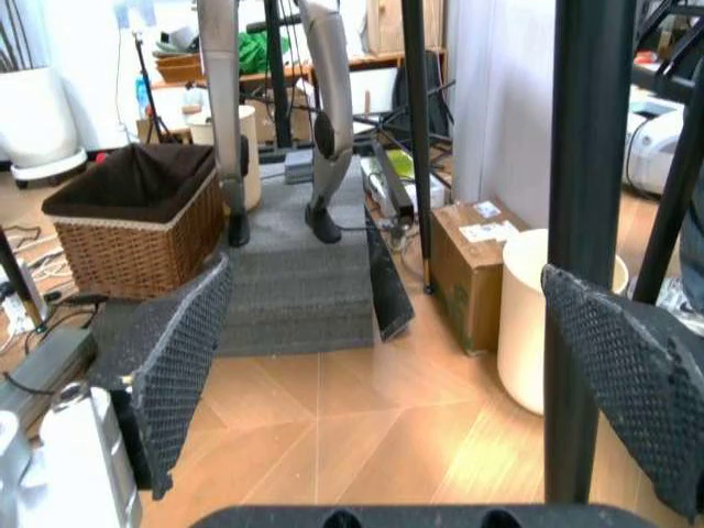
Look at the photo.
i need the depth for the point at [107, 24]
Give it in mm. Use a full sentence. The point at [107, 24] appears at a camera distance of 2276 mm.
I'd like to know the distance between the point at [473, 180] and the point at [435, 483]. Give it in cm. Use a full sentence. The straight-line distance between the point at [473, 180] and the point at [435, 483] is 86.3 cm.
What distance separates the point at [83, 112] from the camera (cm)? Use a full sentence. Seen from the camera, the point at [83, 112] lies at a depth of 244.7 cm.
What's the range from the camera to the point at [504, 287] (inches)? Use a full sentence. The z-distance from the camera to the point at [504, 287] is 30.0 in.
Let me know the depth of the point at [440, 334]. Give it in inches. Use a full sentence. The estimated depth of the point at [440, 334] from the camera is 39.3 in.
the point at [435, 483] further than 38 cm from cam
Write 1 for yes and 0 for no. 1
